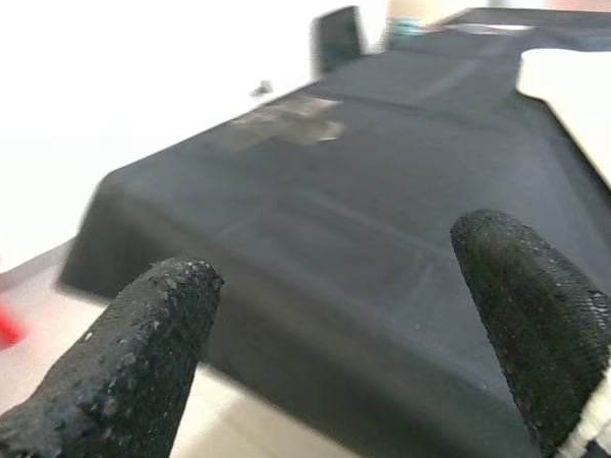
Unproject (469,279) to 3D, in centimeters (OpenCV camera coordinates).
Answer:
(3.8, 1.2, 9.3)

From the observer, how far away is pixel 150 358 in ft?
0.223

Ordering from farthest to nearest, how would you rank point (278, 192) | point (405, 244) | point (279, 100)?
point (279, 100), point (278, 192), point (405, 244)

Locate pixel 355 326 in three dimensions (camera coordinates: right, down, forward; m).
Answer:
(0.029, 0.056, 0.235)

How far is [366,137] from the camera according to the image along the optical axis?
1.287ft

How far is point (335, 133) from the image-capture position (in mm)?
403

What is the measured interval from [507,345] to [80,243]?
1.347ft

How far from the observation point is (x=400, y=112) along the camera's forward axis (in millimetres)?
431

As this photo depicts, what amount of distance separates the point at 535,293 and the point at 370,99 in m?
0.426

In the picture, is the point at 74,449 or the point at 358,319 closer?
the point at 74,449

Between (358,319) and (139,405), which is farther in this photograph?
(358,319)

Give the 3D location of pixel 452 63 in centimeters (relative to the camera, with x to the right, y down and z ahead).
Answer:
(19.4, -21.8, 53.6)

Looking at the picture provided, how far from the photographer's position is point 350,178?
0.340 meters

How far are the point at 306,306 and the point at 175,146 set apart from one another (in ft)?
0.837

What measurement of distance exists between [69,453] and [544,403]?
0.072 metres

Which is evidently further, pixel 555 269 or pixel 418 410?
pixel 418 410

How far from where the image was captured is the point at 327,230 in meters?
0.291

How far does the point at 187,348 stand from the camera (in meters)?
0.082

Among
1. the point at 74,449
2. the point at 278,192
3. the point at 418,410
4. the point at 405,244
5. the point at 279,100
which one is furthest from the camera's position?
the point at 279,100

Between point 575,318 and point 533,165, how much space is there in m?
0.305

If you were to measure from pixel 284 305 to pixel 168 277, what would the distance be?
0.577 ft

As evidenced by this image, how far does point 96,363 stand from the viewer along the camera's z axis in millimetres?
62

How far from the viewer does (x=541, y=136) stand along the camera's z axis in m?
0.358
